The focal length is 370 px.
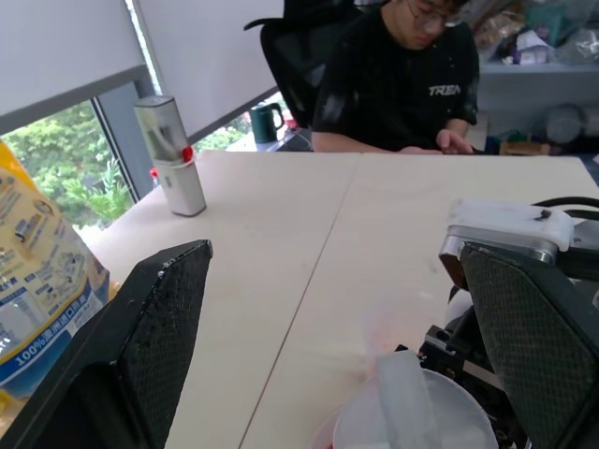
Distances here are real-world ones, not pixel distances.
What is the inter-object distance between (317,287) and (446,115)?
0.815 m

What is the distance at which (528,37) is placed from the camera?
1.318 m

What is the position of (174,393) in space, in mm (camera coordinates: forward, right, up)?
(74, -25, -34)

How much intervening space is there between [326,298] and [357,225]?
15.3cm

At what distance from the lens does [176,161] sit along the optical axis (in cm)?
57.3

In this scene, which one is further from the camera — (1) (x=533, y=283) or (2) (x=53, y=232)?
(2) (x=53, y=232)

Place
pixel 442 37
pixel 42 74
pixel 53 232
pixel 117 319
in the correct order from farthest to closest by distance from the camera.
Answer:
pixel 442 37 > pixel 42 74 > pixel 53 232 > pixel 117 319

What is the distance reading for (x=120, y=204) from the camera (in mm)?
1141

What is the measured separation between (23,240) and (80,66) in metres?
0.689

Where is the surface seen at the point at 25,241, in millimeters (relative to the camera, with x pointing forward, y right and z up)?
(321, -241, -14)

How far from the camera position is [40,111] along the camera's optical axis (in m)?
0.750

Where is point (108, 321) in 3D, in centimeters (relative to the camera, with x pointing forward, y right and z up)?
(6.3, -3.3, -1.7)

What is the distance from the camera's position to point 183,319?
8.1 centimetres

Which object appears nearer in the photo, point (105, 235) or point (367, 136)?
point (105, 235)

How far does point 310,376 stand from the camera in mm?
357

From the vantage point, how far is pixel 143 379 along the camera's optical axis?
2.48 inches

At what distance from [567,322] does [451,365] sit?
0.132 m

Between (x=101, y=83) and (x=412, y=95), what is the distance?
788 millimetres

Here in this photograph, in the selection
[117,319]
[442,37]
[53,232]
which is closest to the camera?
[117,319]

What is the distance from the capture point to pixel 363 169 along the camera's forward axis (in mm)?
708

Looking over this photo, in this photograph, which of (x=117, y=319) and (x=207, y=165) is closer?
(x=117, y=319)

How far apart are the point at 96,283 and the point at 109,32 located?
2.457 ft

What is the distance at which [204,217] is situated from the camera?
2.028 feet
